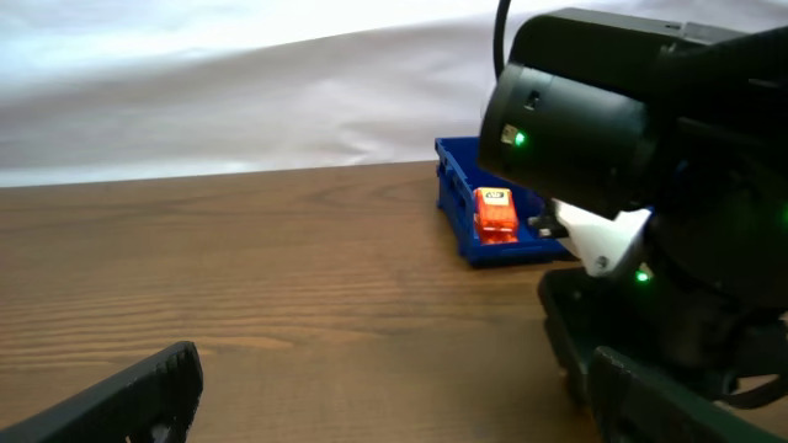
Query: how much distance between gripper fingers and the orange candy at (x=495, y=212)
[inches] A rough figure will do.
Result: 13
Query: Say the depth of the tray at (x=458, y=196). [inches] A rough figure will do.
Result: 17
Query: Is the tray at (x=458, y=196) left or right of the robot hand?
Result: right
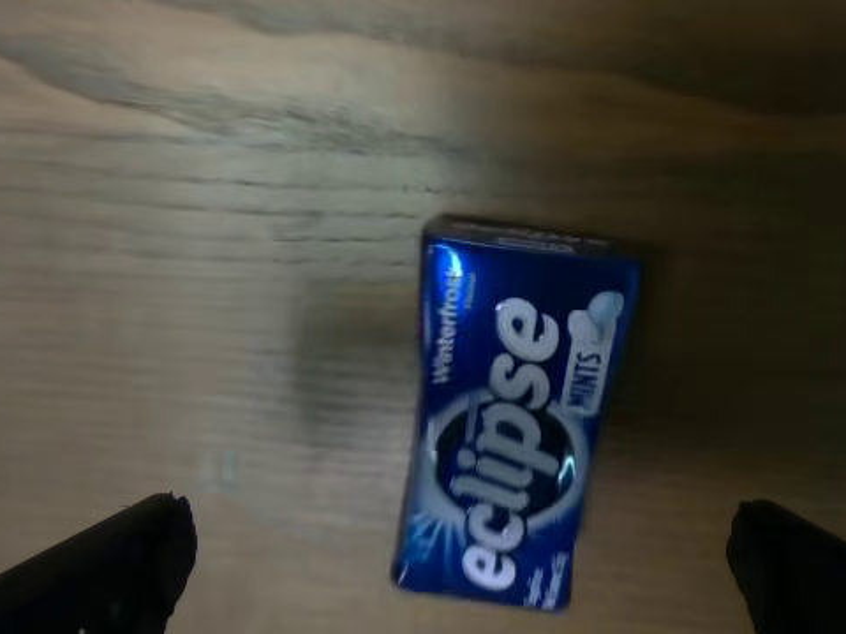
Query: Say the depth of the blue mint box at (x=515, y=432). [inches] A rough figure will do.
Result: 4
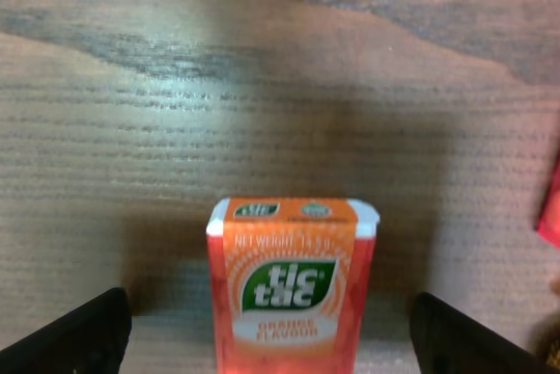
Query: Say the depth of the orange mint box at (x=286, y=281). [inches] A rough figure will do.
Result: 3
